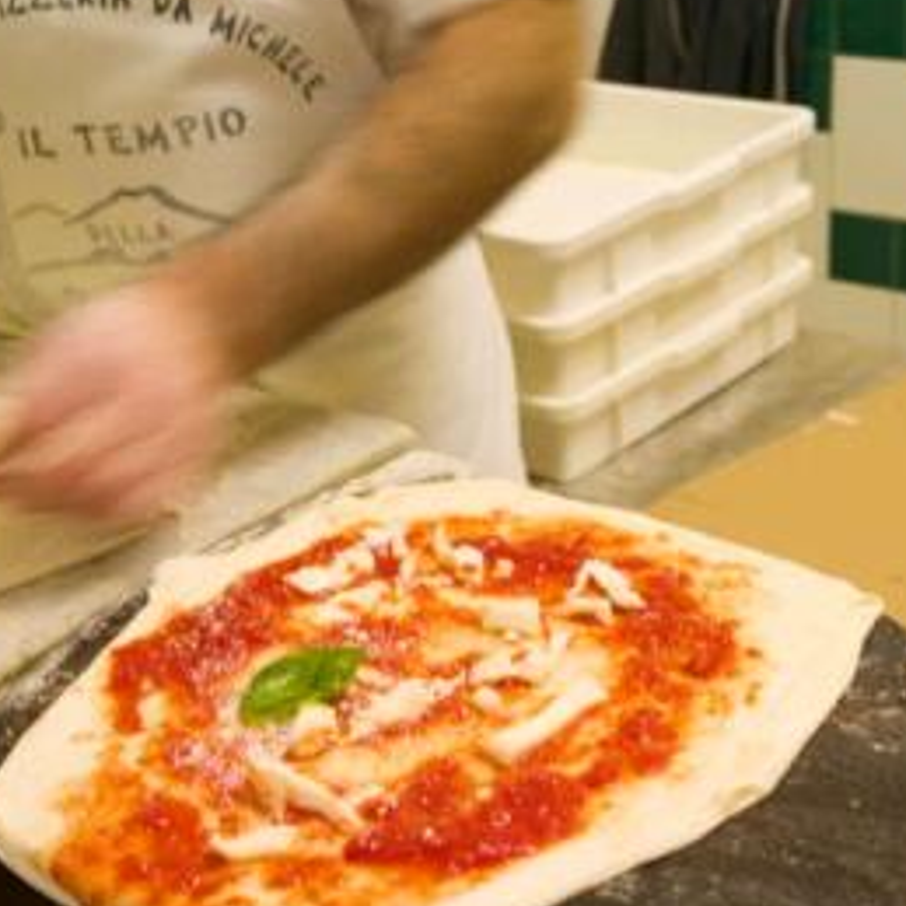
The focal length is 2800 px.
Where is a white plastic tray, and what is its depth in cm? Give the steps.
Pixel: (638, 194)
Edges: (494, 274), (806, 110)
Apparent span = sqrt((806 - 494)**2 + (274 - 110)**2) = 352 px
Real span ~ 34.0 cm
Depth = focal length * real span / apparent span = 2800 * 34.0 / 352 = 270.5 cm
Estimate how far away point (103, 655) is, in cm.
177.4
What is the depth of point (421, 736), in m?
1.72
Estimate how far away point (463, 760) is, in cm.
169.7
